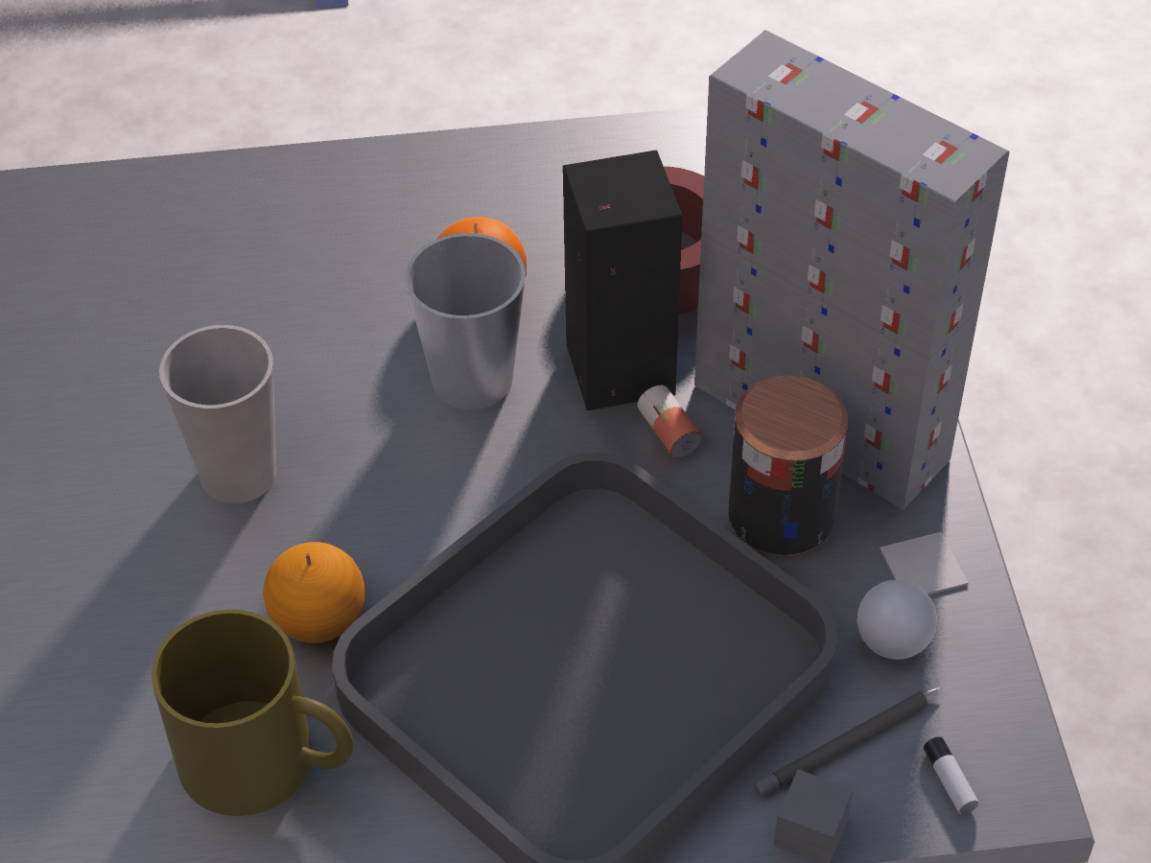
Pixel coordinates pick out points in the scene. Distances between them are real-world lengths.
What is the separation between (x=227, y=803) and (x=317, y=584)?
0.151 metres

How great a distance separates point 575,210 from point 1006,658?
412mm

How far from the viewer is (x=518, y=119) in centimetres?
296.8

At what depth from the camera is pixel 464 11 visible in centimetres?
312.6

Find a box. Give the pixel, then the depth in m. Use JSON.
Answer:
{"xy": [844, 253], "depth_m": 1.354}

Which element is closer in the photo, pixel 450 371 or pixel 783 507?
pixel 783 507

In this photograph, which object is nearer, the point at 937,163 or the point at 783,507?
the point at 937,163

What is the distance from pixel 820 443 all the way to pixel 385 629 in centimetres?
31.1

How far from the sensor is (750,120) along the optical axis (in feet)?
4.382

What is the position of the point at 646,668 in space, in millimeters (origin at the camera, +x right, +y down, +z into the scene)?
(47, 156, 1392)

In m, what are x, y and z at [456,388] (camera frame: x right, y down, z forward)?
(-0.086, -0.031, 1.526)

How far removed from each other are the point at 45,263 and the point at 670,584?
57.1cm

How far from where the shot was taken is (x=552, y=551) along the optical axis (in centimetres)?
145.6

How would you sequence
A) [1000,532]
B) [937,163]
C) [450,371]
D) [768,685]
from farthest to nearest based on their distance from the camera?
1. [1000,532]
2. [450,371]
3. [768,685]
4. [937,163]

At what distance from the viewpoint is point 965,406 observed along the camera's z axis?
2.612m

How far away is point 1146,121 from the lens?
2.952 m

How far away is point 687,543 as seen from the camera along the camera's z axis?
1.460 m

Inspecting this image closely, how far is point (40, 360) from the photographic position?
1.582 m
